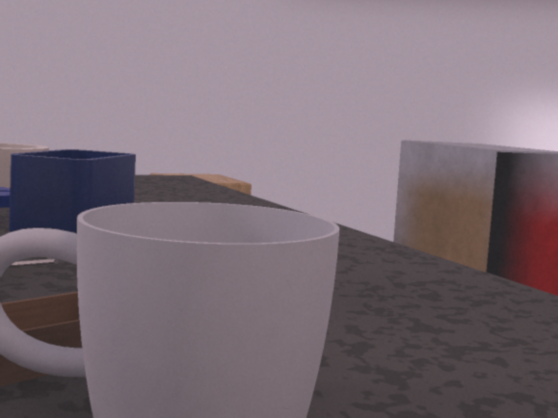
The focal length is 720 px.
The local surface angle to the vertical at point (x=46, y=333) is 0°.
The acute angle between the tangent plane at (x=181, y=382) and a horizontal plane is 82°.
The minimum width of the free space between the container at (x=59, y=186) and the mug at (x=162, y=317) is 11.7 in.
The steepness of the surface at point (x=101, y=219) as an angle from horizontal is 89°.
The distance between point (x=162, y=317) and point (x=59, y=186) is 15.0 in.
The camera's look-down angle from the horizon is 8°.
